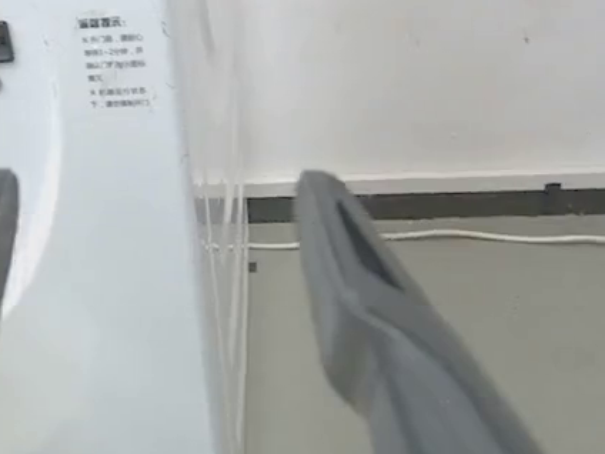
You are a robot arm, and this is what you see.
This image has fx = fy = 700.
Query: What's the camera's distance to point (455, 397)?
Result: About 8.4 centimeters.
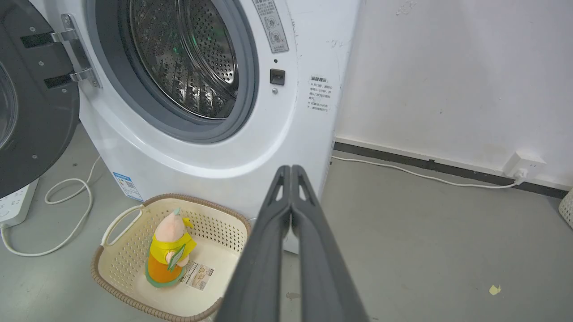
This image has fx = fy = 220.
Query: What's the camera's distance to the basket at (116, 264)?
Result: About 47.5 centimeters.
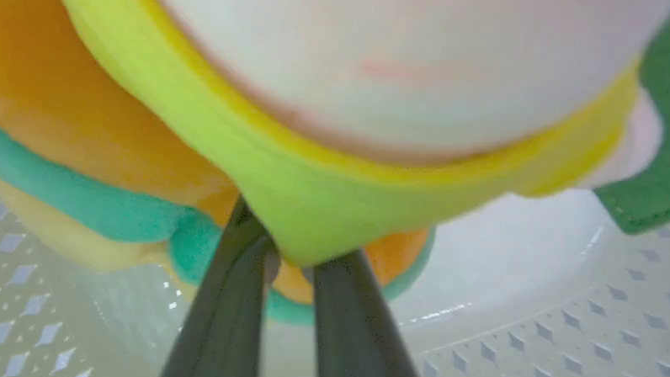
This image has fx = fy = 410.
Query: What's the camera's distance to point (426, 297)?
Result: About 19.4 centimeters.
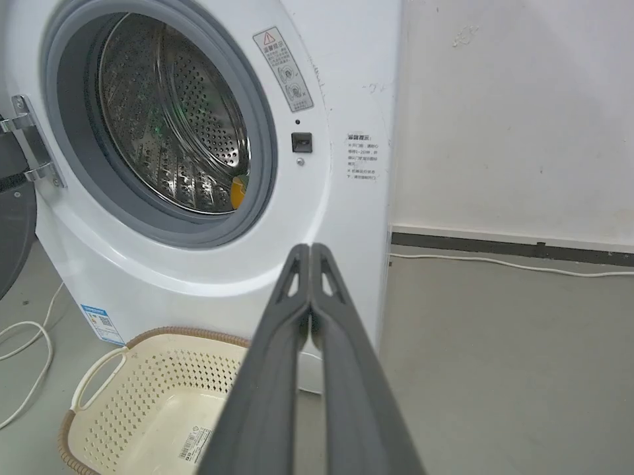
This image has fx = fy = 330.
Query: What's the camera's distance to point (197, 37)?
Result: About 31.3 centimeters.
